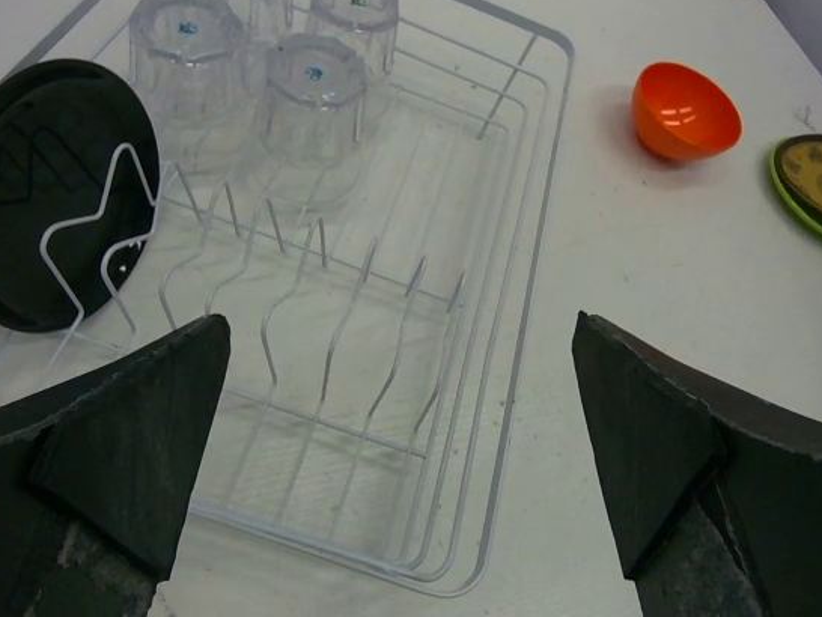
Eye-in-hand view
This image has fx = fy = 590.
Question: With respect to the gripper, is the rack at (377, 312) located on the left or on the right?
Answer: Left

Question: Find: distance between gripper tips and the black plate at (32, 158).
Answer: 25.6 centimetres

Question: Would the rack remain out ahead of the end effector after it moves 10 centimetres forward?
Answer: Yes

